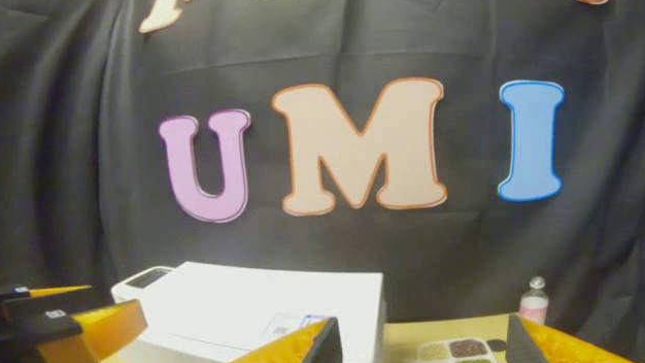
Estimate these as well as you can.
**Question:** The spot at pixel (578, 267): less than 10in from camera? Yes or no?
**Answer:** no

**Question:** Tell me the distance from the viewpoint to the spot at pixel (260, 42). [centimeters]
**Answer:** It's roughly 70.6cm from the lens.

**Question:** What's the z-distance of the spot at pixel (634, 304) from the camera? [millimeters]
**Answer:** Looks like 557mm.

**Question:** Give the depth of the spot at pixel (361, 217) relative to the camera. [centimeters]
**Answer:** About 71.5cm from the camera.

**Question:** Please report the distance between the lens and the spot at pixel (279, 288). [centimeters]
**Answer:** 53.4cm.

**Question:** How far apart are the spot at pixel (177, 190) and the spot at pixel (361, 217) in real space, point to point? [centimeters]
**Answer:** It's about 45.2cm.

